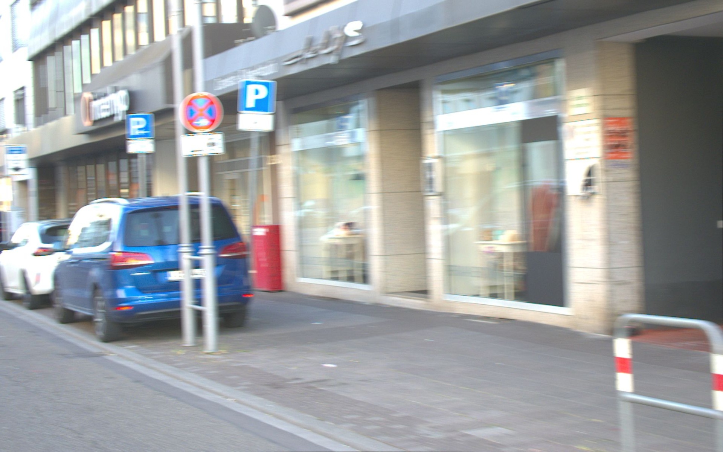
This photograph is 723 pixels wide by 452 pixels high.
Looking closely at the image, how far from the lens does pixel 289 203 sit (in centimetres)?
2206

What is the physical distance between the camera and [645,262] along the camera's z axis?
42.8ft

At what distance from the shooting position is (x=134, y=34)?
3184 centimetres

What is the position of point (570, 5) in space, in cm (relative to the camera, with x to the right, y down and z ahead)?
(192, -194, 1170)

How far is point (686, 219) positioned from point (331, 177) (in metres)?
8.78

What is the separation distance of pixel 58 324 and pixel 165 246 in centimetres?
365

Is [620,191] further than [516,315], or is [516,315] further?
[516,315]

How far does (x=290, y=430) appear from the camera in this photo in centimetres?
908

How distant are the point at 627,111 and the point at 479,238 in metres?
3.81

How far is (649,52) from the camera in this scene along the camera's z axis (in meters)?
13.1

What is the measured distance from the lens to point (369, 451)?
8283mm

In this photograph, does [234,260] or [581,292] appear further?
[234,260]

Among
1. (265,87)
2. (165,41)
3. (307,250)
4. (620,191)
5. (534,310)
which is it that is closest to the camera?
(620,191)

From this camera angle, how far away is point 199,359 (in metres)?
13.3

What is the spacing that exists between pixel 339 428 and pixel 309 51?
836 centimetres

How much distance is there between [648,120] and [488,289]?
3.96m

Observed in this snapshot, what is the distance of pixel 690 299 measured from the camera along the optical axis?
522 inches

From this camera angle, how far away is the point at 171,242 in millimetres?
15249

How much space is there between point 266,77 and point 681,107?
5.81m

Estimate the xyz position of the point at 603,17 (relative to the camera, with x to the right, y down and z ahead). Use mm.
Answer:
(2400, -1985, 12684)

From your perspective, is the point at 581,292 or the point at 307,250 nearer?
the point at 581,292

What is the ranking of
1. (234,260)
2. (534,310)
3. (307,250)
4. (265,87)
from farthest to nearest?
(307,250)
(265,87)
(234,260)
(534,310)

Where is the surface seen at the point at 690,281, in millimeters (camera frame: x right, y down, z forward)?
(3419, 617, 13329)
